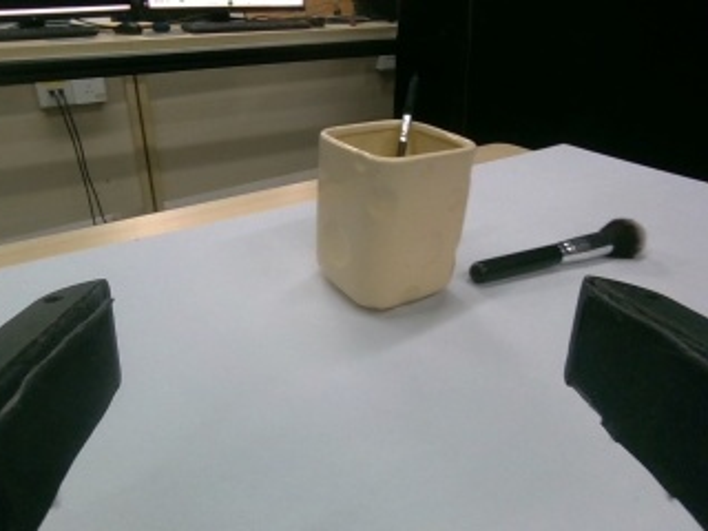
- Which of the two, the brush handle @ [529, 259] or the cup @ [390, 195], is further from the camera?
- the brush handle
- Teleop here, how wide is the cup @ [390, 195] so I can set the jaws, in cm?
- 9.4 cm
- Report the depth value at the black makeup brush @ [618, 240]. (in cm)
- 38.4 cm
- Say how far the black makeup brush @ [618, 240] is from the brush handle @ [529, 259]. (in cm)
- 8.5 cm
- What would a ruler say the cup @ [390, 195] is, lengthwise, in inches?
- 5.4 in
